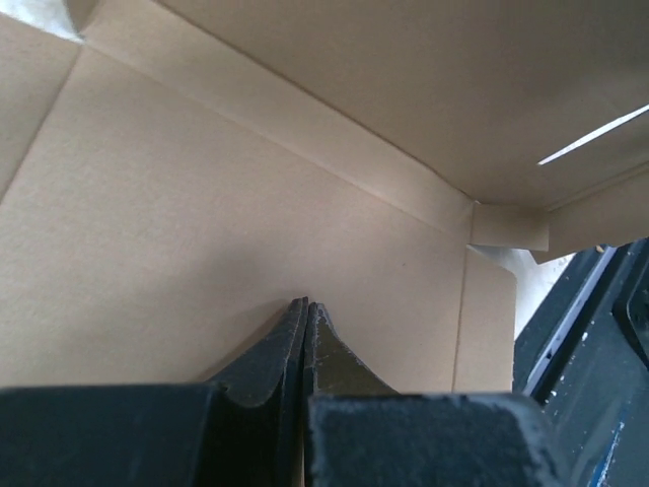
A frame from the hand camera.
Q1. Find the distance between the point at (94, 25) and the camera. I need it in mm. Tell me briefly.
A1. Around 129 millimeters.

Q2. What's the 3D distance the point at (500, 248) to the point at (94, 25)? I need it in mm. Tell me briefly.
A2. It's about 210 millimeters.

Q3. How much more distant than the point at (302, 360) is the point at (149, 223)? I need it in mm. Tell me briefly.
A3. 30 millimeters behind.

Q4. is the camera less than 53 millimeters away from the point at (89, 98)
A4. No

